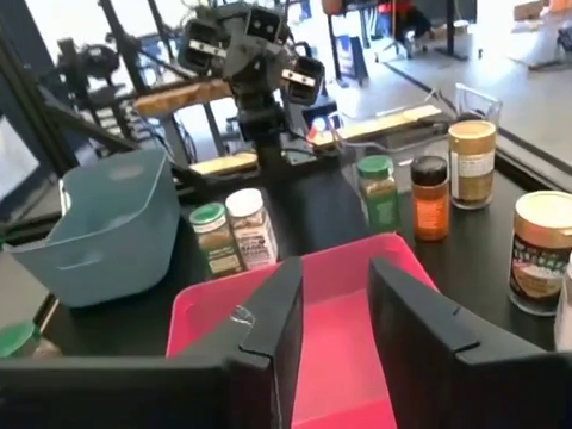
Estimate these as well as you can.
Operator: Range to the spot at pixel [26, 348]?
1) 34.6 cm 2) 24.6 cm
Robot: 1
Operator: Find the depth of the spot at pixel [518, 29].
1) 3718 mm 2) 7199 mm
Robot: 1
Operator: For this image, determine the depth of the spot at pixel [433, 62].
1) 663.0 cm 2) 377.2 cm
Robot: 2
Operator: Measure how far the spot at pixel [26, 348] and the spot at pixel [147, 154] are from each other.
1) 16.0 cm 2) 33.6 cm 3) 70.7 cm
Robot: 2
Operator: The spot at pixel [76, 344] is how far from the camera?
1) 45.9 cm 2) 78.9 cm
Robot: 1
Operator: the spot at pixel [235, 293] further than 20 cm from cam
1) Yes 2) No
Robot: 1
